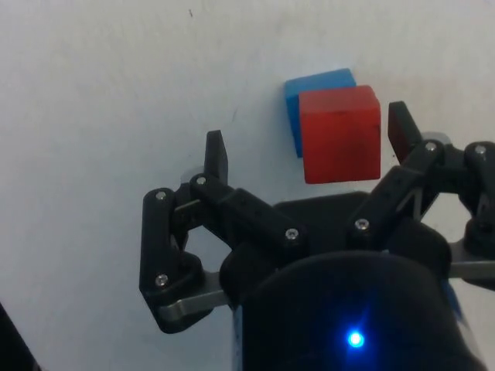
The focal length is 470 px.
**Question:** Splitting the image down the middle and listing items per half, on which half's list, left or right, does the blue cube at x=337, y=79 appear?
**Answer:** Right.

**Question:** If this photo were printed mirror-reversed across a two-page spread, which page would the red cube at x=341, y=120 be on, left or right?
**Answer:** Left.

